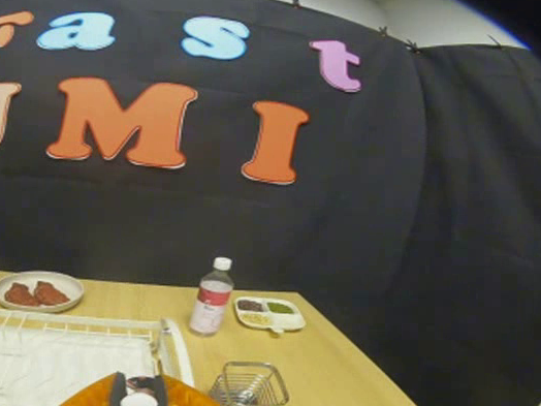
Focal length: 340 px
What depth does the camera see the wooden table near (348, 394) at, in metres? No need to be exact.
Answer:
~0.49 m
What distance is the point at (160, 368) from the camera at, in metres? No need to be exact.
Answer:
~0.44 m
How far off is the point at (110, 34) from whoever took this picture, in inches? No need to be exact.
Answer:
~30 in
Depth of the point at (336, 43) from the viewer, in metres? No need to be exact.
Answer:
~0.97 m
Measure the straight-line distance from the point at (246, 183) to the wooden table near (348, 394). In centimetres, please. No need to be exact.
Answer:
~64 cm
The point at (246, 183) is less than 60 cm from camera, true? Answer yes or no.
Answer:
no
